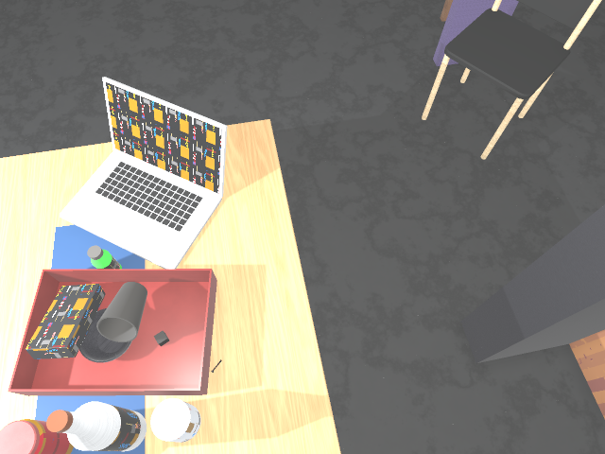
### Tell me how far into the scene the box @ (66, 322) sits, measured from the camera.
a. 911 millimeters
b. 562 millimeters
a

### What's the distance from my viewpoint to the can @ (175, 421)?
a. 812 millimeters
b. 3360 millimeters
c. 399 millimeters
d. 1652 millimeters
a

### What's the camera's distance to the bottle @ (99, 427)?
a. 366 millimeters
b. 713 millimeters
b

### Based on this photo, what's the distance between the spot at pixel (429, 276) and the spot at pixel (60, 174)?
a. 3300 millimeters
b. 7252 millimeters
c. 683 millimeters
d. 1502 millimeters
d

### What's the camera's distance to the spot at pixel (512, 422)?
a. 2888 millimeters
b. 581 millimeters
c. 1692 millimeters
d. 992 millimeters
c

